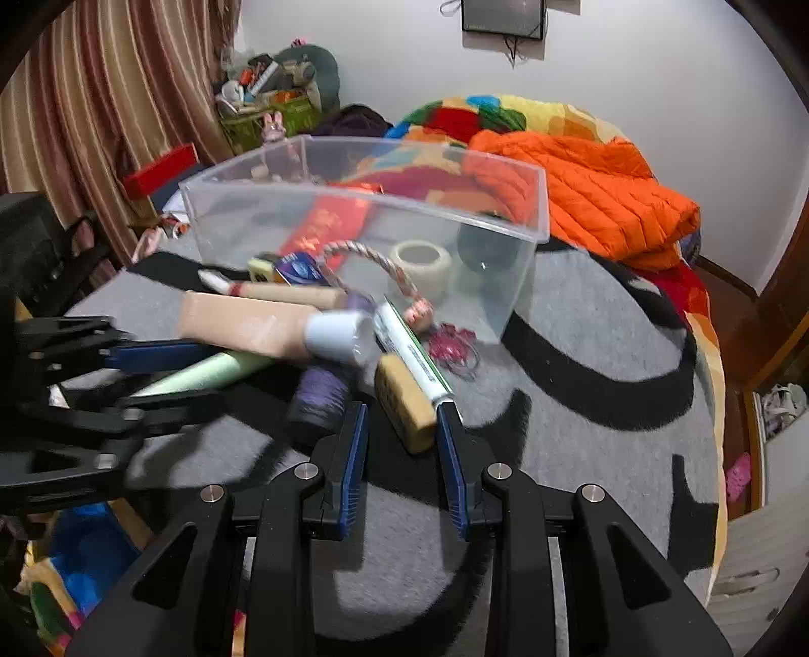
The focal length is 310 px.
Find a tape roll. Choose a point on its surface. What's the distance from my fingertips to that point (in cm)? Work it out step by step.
Where the fingertips would meet: pixel (399, 421), depth: about 12.9 cm
Tape roll: pixel (425, 261), depth: about 15.4 cm
Forward = object depth - fingertip depth = 15.4 - 12.9 = 2.5 cm
Right of the fingertips: about 1.3 cm
Down from the fingertips: about -7.4 cm
Distance = sqrt(forward^2 + right^2 + down^2) = sqrt(2.5^2 + 1.3^2 + (-7.4)^2) = 7.9 cm
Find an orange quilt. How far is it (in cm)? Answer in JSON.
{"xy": [608, 203], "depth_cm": 37.0}
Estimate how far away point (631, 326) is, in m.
0.178
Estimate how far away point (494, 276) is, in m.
0.144
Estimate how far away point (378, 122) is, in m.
0.927
